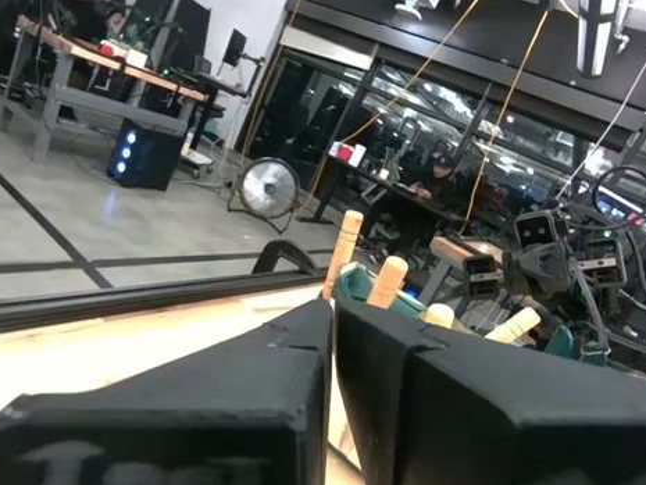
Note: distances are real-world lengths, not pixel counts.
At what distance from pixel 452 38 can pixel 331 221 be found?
2.483 m

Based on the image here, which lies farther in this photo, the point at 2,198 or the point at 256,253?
the point at 256,253

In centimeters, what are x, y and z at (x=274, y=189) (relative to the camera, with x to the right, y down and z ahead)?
(-43.7, -46.7, 397.9)

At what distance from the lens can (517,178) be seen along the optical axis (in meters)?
4.977

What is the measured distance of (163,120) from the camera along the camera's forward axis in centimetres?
345.2

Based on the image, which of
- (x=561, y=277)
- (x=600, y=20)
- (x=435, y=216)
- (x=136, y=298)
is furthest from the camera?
(x=435, y=216)

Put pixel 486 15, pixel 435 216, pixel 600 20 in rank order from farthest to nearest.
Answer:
pixel 486 15, pixel 435 216, pixel 600 20

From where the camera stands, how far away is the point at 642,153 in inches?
173.38

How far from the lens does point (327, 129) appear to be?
18.971 feet

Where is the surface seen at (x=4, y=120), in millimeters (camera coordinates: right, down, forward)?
(-2387, -918, 3192)

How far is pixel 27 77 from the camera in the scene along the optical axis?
3.189m

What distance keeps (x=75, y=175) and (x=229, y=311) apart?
2999 mm

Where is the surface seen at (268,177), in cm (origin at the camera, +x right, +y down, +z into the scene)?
(-48.3, -57.4, 394.7)

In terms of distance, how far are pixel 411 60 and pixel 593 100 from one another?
192.7 cm

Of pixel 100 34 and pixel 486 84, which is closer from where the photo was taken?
pixel 100 34

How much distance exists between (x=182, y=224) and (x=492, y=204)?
3465mm

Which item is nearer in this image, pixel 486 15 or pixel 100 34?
pixel 100 34

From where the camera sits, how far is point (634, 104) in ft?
14.586

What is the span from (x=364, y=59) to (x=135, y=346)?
563.7 cm

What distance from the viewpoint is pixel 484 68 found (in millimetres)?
5048

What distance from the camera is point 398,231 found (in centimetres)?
496.4

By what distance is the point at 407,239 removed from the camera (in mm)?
4802

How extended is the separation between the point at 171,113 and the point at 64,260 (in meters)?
2.148
